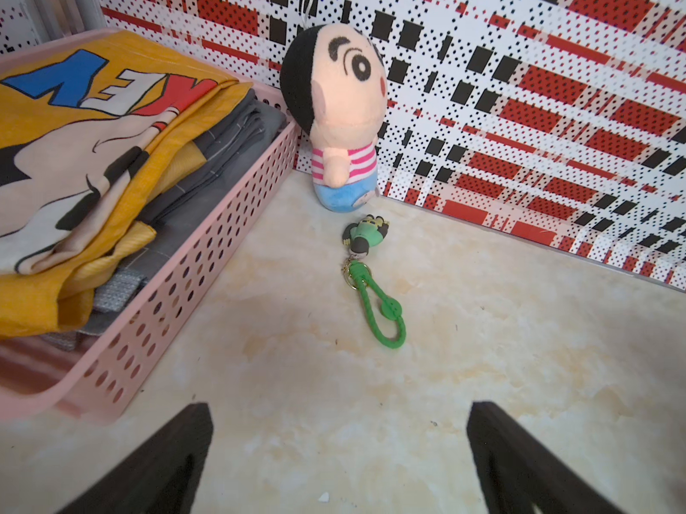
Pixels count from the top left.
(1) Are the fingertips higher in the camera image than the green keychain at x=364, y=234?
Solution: no
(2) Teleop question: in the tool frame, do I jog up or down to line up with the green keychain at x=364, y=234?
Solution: down
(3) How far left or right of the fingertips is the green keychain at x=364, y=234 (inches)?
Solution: 1.1 to the right
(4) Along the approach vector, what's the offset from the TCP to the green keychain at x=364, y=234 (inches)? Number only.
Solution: 9.2
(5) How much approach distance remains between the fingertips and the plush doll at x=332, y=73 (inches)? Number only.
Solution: 8.7
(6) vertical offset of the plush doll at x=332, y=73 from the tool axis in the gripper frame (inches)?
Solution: 4.1 up
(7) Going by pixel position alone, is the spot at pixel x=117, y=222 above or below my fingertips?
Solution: above
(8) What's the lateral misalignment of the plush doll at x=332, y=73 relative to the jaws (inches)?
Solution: 0.2 to the left
